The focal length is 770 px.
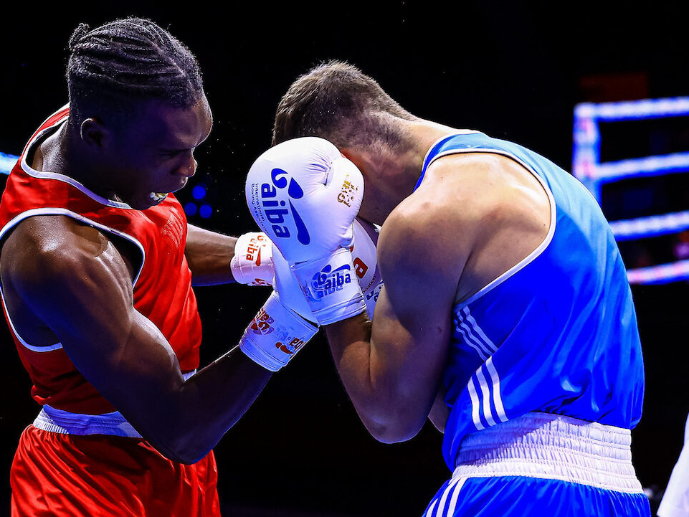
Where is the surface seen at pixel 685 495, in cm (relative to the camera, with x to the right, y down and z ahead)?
(140, 98, 323)

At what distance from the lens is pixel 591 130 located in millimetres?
5866

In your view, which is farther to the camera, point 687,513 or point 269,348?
point 687,513

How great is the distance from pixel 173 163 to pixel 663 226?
15.6 ft

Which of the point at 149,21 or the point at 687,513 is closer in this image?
the point at 149,21

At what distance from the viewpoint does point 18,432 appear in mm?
6479

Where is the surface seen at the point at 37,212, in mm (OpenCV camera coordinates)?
(-737, -110, 1821)

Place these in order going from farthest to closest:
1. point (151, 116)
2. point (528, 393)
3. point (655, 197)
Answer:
1. point (655, 197)
2. point (151, 116)
3. point (528, 393)

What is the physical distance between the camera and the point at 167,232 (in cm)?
211

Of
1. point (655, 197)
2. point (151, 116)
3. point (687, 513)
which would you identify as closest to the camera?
point (151, 116)

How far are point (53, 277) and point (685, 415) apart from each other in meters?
5.58

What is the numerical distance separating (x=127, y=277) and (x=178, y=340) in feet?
0.98

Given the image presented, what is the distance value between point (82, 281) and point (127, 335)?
0.17 meters

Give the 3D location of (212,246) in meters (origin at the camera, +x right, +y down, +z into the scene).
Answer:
(-0.45, -0.04, 2.58)

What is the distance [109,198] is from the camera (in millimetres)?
1972

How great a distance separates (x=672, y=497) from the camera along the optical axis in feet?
10.7

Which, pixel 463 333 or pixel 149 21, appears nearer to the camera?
pixel 463 333

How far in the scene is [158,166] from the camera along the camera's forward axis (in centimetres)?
195

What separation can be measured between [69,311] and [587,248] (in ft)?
3.81

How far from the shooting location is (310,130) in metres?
2.00

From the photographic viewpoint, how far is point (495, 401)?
154cm

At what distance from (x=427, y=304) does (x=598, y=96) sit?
16.5 feet

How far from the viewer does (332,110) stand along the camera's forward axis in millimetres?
1971
